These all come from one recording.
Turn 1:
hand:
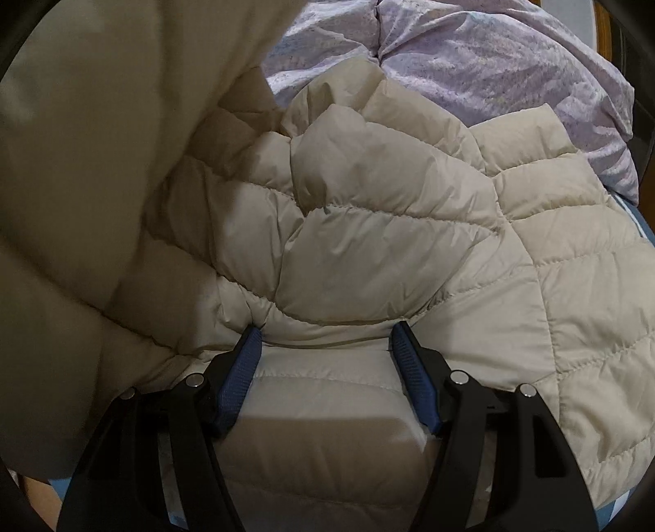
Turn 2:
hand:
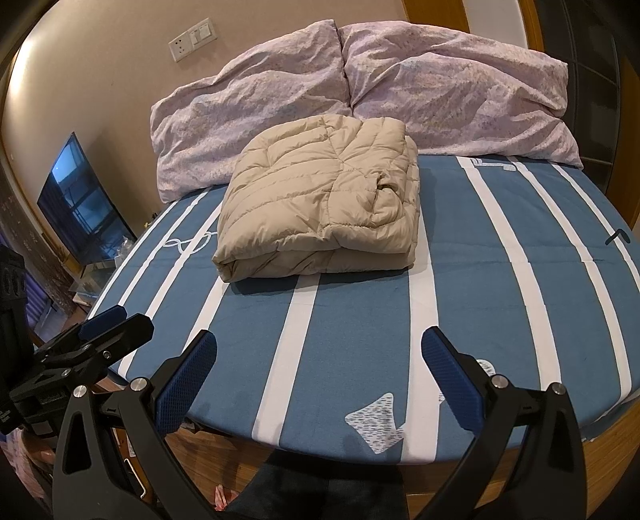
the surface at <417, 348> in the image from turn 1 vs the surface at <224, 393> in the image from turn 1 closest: The surface at <224, 393> in the image from turn 1.
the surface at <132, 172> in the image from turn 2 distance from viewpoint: 33 in.
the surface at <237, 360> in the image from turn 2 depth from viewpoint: 10 in.
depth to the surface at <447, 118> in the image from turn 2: 16 in.
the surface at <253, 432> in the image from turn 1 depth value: 3 in.
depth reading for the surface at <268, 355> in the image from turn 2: 9 in.
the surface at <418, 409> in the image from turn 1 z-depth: 3 in.
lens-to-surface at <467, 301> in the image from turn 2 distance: 9 in.
